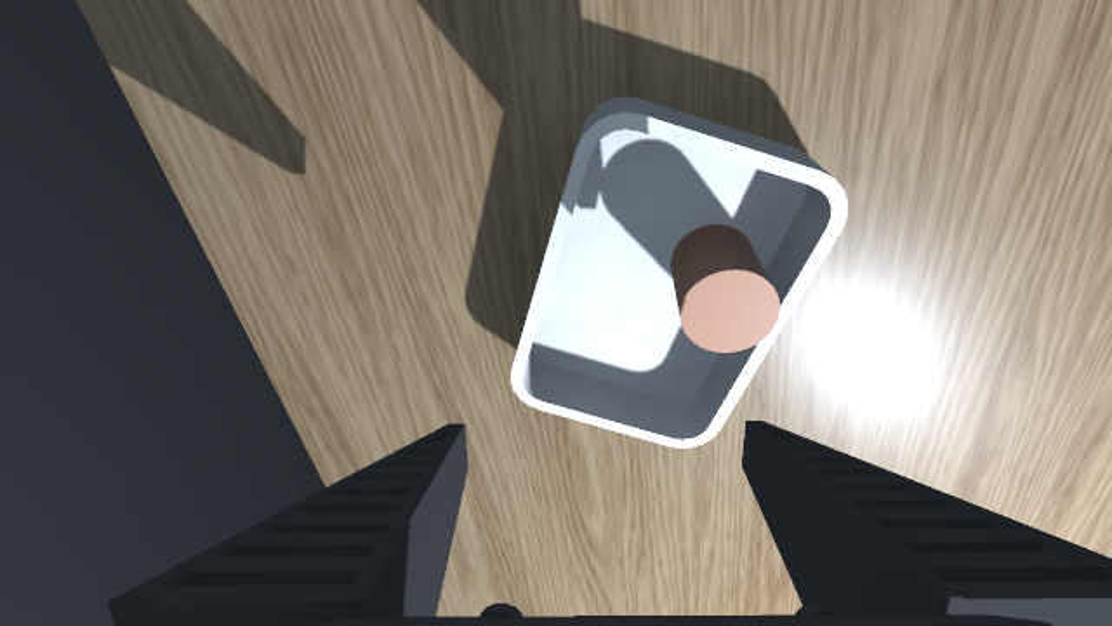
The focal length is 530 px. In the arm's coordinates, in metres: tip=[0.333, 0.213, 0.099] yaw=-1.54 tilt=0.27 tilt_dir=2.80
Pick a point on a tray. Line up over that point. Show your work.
Tray: at (622, 268)
Spot straight below the gripper: (609, 315)
Error right in the image: about 0.004 m
Error up in the image: about 0.018 m
Image right, in the arm's axes = (cos(yaw), sin(yaw)) = (cos(-1.54), sin(-1.54)) = (0.031, -1.000)
Image up, in the arm's axes = (-sin(yaw), cos(yaw)) = (1.000, 0.031)
Move = error right * image right + error up * image up = 0.004 * (0.031, -1.000) + 0.018 * (1.000, 0.031) = (0.018, -0.003) m
Goal = tip + move = (0.333, 0.213) + (0.018, -0.003) = (0.351, 0.210) m
Distance to move = sqrt(0.018^2 + (-0.003)^2) = 0.018 m
Lined up before the move (within 0.02 m)? 0.018 < 0.02, so yes
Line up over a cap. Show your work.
Cap: at (723, 289)
Spot straight below the gripper: (609, 315)
Error right in the image: about 0.029 m
Error up in the image: about 0.028 m
Image right, in the arm's axes = (cos(yaw), sin(yaw)) = (cos(-1.54), sin(-1.54)) = (0.031, -1.000)
Image up, in the arm's axes = (-sin(yaw), cos(yaw)) = (1.000, 0.031)
Move = error right * image right + error up * image up = 0.029 * (0.031, -1.000) + 0.028 * (1.000, 0.031) = (0.029, -0.028) m
Goal = tip + move = (0.333, 0.213) + (0.029, -0.028) = (0.362, 0.185) m
Distance to move = sqrt(0.029^2 + (-0.028)^2) = 0.040 m
Lined up before the move (within 0.02 m)? 0.040 >= 0.02, so no
